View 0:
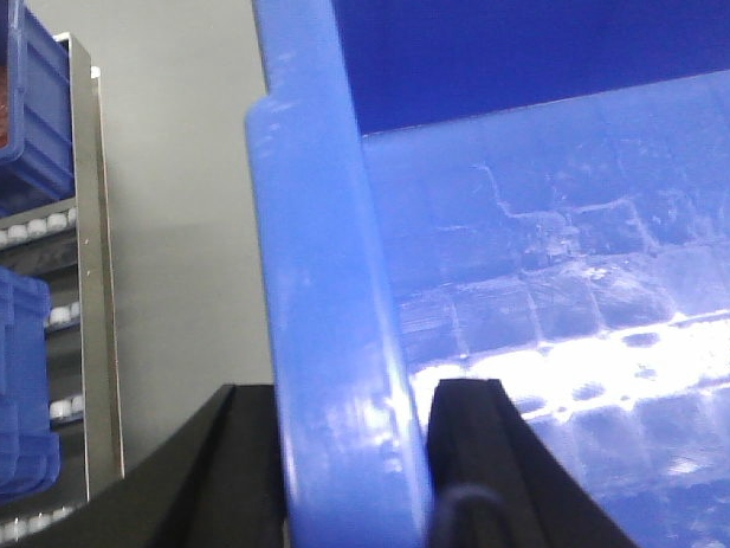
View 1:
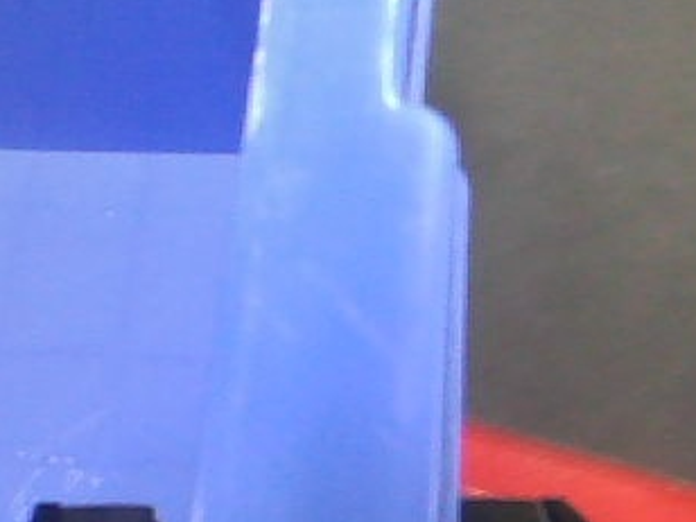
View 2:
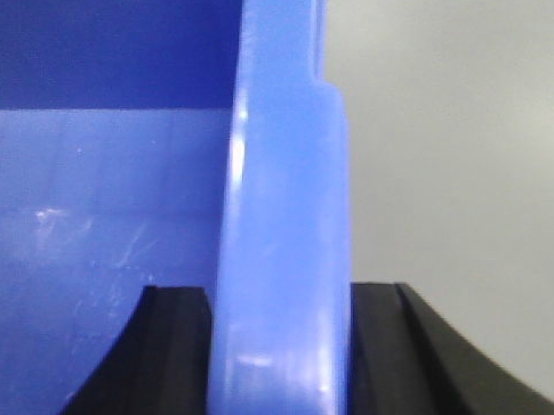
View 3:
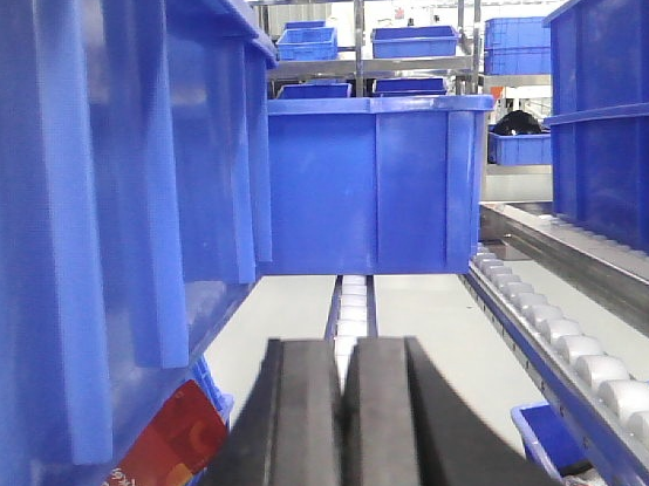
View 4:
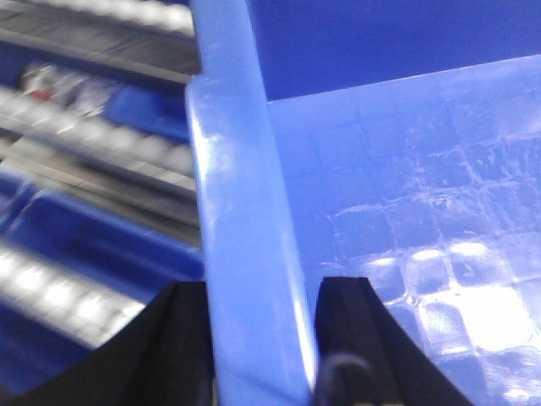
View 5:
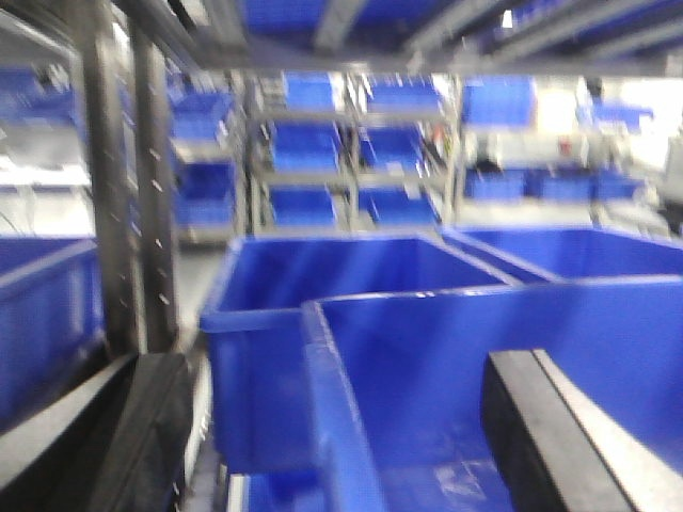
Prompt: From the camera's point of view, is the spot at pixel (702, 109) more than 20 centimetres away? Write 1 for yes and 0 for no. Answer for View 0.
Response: 1

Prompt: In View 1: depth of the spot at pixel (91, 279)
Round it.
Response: 30 centimetres.

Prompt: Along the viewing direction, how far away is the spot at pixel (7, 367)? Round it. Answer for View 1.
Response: 29 centimetres.

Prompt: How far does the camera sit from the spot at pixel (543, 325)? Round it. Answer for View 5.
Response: 51 centimetres.

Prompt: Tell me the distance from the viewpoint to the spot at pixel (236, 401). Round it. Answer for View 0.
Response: 10 centimetres.

